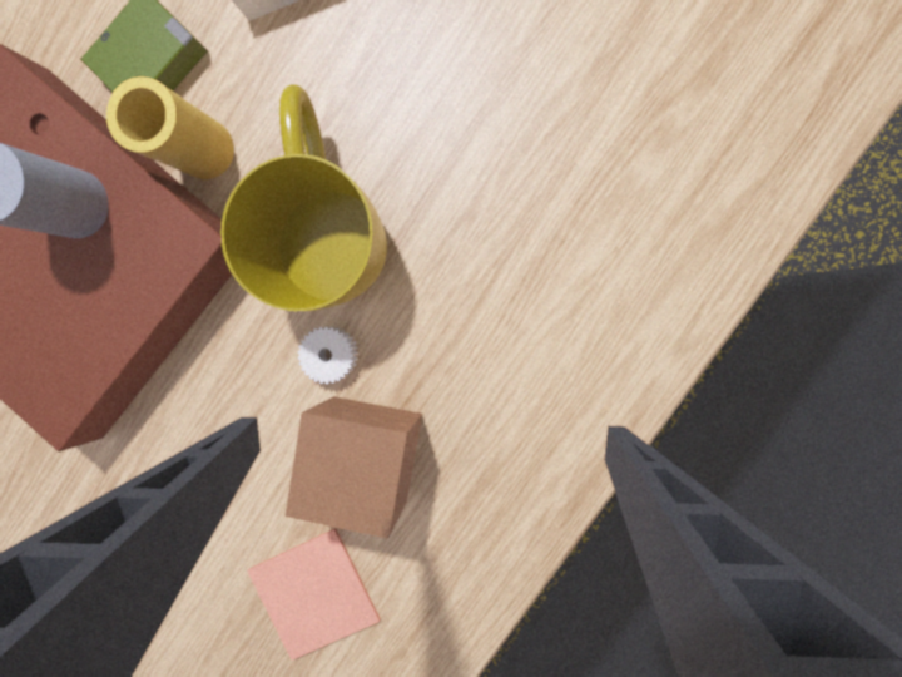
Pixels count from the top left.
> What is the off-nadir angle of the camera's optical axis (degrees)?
6
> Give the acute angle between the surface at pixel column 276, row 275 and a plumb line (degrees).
8
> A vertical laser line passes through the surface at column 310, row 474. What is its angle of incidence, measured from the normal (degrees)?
0
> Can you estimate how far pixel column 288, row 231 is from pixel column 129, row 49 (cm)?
12.5
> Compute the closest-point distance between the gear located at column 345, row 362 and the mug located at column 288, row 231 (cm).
1.2
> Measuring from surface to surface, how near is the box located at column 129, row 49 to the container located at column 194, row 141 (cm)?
1.9
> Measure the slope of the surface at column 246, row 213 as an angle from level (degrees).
87
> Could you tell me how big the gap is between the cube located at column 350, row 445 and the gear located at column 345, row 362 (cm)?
0.9
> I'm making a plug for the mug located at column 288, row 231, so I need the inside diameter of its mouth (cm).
6.8
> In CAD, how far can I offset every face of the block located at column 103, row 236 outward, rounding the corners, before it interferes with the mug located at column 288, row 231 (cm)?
1.2
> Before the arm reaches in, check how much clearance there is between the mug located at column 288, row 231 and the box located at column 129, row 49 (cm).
7.0
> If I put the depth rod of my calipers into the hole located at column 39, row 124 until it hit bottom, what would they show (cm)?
0.4
